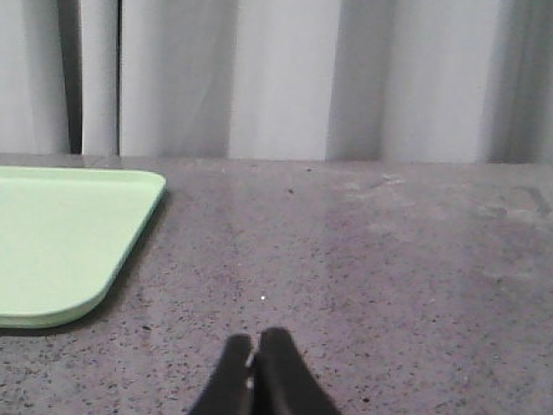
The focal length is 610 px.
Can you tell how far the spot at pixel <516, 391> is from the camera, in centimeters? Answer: 29.5 centimeters, roughly.
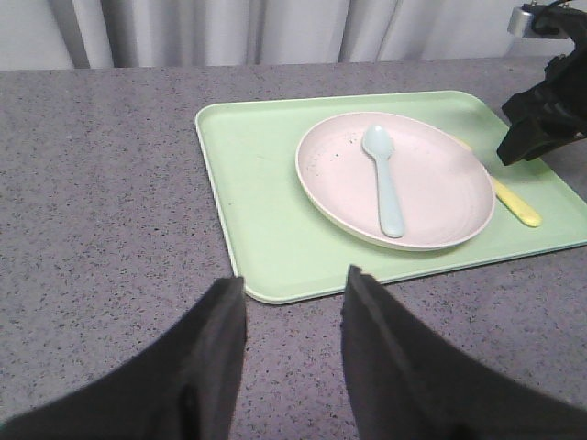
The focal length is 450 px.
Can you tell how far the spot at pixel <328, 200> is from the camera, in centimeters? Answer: 43.8 centimeters, roughly.
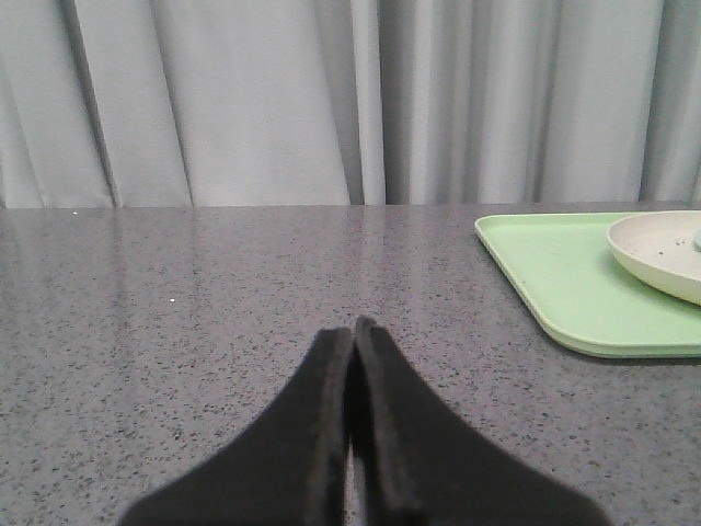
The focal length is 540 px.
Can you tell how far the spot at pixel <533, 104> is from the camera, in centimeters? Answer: 64.9 centimeters, roughly.
